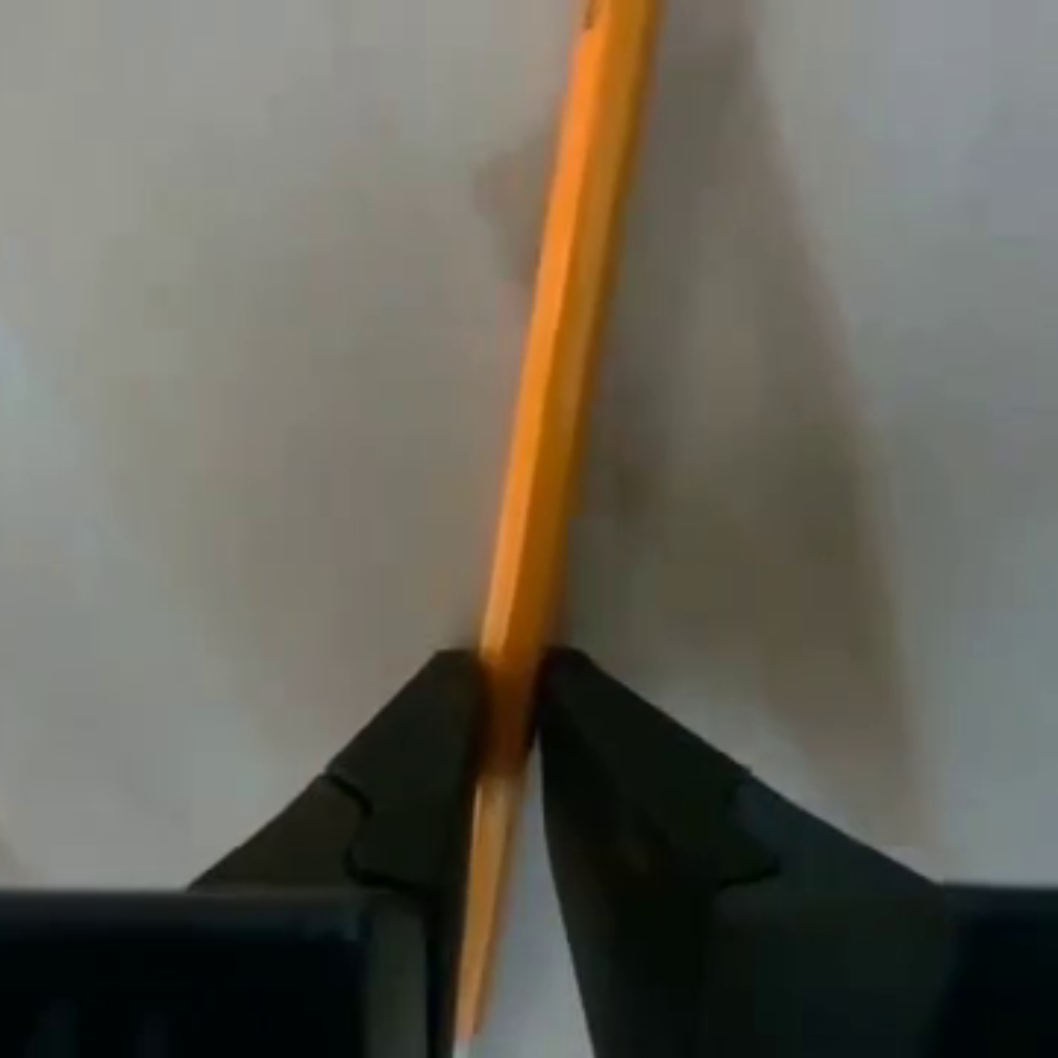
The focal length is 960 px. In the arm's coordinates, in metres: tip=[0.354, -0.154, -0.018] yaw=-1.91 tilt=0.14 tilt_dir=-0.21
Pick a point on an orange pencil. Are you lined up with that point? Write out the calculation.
Orange pencil: pixel (612, 54)
Going straight down, the gripper lands at: (520, 703)
Error right in the image ≈ 0.007 m
Error up in the image ≈ 0.066 m
Image right, in the arm's axes = (cos(yaw), sin(yaw)) = (cos(-1.91), sin(-1.91)) = (-0.333, -0.943)
Image up, in the arm's axes = (-sin(yaw), cos(yaw)) = (0.943, -0.333)
Move = error right × image right + error up × image up = 0.007 × (-0.333, -0.943) + 0.066 × (0.943, -0.333) = (0.060, -0.029) m
Target = tip + move = (0.354, -0.154) + (0.060, -0.029) = (0.414, -0.183) m
Length of the move = √(0.060² + (-0.029)²) = 0.067 m
Lined up (within 0.02 m)? 0.067 ≥ 0.02, so no
